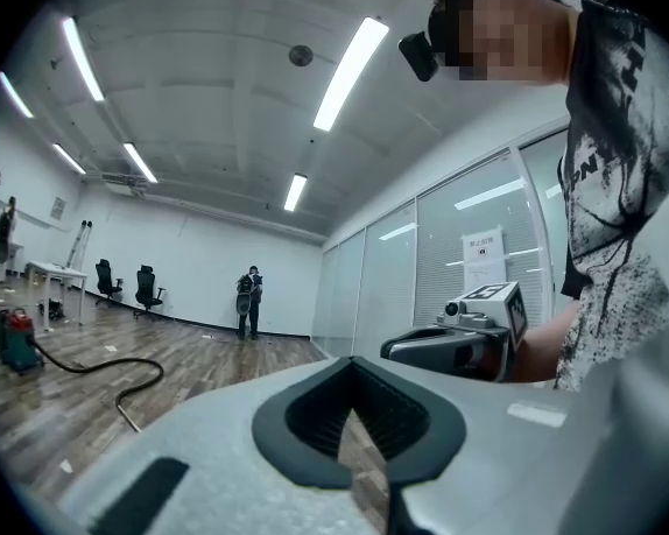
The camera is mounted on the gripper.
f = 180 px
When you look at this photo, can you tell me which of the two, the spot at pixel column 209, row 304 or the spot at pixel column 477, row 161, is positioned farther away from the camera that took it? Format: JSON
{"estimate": "spot at pixel column 209, row 304"}

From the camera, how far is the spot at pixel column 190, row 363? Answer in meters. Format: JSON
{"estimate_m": 1.78}

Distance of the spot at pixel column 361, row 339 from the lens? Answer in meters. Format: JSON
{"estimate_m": 2.36}

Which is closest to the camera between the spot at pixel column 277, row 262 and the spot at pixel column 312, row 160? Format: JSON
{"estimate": "spot at pixel column 312, row 160"}

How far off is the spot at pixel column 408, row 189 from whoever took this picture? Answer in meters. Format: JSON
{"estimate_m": 2.07}

